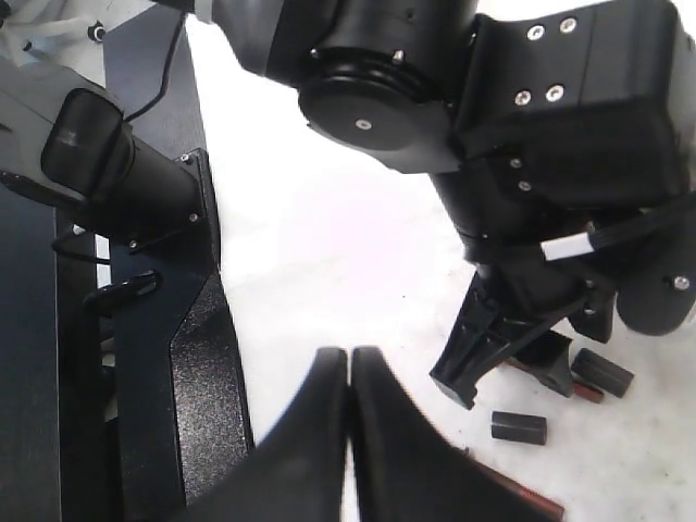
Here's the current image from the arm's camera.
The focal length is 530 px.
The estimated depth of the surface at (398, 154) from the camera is 20.7 cm.
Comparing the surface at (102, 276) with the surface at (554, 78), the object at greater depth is the surface at (102, 276).
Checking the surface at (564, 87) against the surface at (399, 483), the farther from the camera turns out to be the surface at (564, 87).
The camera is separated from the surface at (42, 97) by 37.7 cm.
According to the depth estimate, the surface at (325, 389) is 9.5 cm from the camera.
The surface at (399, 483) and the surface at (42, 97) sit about 40.0 cm from each other.
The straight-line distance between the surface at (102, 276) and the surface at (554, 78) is 52.6 cm.
